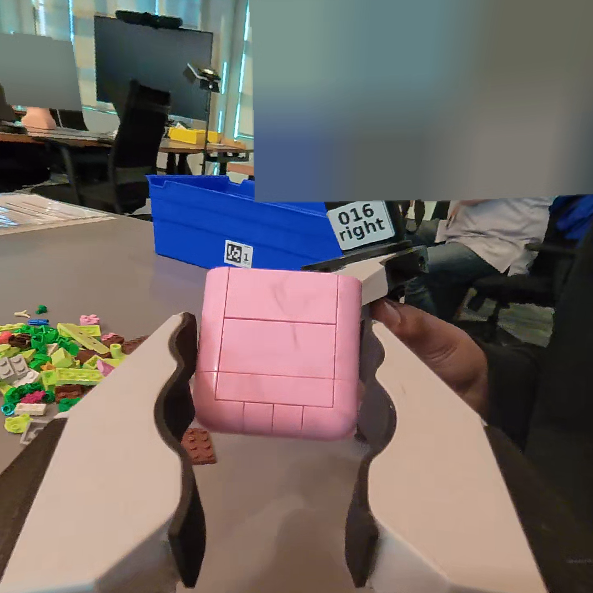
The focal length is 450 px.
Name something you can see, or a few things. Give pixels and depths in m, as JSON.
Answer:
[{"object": "pink brick-built block", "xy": [277, 355], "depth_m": 0.127}, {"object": "blue bin", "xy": [207, 222], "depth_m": 0.596}]

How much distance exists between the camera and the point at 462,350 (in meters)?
0.286

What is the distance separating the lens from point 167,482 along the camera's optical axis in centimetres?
7.3

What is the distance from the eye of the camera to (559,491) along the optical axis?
222mm

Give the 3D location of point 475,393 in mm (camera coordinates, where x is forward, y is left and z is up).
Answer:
(293, -118, -66)

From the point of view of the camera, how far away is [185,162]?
14.805ft

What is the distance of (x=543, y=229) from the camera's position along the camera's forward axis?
2006 millimetres

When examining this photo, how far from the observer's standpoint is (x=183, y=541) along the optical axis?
0.065 meters

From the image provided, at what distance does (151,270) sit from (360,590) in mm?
475

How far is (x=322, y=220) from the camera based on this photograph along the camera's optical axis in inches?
20.96

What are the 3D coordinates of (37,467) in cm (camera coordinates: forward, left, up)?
(7.6, 4.7, -3.1)

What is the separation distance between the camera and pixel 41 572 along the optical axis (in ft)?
0.188
